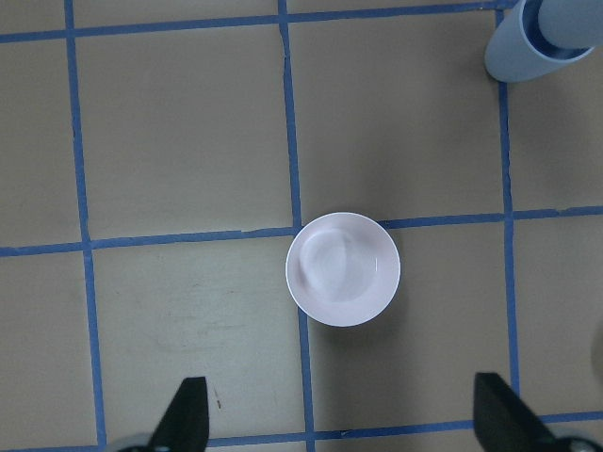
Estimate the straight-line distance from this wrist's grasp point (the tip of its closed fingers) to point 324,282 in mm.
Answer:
335

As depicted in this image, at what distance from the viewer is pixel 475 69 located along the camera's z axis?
49.1 centimetres

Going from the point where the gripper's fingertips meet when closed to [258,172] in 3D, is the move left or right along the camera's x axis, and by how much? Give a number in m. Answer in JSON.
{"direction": "left", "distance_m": 0.064}

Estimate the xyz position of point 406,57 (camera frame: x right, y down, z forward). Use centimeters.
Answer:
(11.5, -19.1, 49.0)

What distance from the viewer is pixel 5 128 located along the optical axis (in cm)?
49.1

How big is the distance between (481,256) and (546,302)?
0.093m

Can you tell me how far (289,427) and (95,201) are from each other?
13.38 inches

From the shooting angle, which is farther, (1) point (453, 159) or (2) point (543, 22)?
(1) point (453, 159)

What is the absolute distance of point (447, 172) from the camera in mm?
495

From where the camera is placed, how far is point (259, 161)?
494 mm

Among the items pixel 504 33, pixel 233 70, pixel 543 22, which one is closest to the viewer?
pixel 543 22

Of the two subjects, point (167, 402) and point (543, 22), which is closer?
point (543, 22)

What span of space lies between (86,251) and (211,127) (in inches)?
7.90

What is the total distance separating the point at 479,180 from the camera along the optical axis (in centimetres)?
49.5

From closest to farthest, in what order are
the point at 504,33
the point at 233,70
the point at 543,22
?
1. the point at 543,22
2. the point at 504,33
3. the point at 233,70

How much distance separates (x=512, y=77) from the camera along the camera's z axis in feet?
1.508

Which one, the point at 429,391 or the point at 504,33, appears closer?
the point at 504,33

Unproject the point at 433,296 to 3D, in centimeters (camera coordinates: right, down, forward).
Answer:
(14.8, 7.8, 50.0)

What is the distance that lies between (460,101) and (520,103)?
0.224ft

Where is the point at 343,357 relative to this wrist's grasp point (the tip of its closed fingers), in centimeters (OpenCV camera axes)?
(3.3, 9.1, 34.1)

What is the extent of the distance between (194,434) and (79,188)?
0.440 metres

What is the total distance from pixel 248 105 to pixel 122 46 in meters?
0.156

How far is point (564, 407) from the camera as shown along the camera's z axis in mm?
505

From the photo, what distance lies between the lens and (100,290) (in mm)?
498

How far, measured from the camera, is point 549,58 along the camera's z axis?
38.6cm

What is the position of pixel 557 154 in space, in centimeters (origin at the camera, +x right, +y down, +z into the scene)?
(28.7, -8.3, 49.5)

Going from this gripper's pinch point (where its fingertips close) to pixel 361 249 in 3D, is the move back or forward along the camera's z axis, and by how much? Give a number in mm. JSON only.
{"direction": "forward", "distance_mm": 331}
